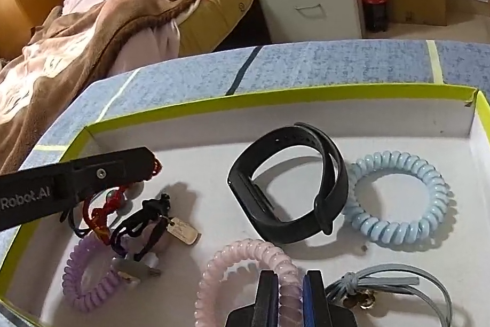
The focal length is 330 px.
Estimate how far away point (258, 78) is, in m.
0.249
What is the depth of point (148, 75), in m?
0.317
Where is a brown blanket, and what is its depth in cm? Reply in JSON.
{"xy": [74, 48], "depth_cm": 84.9}
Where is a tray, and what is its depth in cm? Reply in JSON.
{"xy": [483, 251], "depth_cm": 12.7}
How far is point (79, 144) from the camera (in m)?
0.219
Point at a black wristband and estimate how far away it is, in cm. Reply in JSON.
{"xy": [332, 195], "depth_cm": 13.8}
